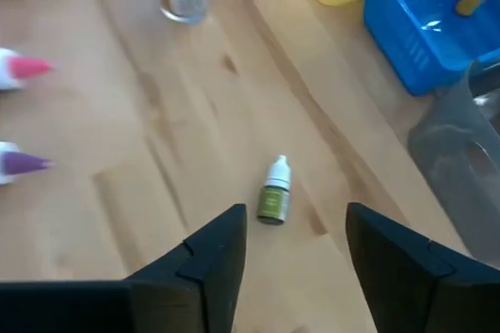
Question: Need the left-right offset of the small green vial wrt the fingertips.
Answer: 1.1cm to the left.

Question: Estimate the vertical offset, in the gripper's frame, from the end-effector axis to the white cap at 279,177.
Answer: 2.4cm down.

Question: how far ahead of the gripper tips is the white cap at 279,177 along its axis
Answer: Roughly 9.7cm.

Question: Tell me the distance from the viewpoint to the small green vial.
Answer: Roughly 20.0cm.

